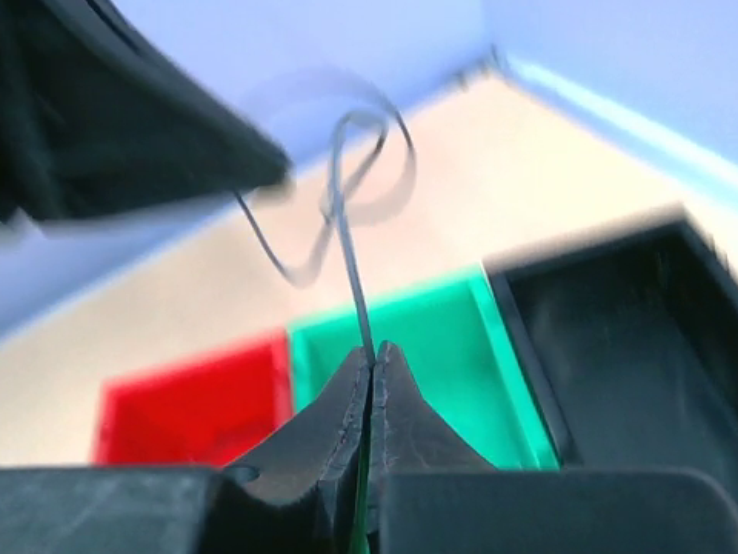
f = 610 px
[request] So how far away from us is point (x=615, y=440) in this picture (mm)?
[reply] 337 millimeters.
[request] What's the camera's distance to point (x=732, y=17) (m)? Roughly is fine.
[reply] 0.38 meters.
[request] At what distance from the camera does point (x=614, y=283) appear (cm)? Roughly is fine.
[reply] 36 centimeters.
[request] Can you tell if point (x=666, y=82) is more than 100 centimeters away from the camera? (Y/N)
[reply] N.
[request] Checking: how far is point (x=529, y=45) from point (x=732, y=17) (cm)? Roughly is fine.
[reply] 26 centimeters.
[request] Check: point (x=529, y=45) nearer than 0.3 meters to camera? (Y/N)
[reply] N.
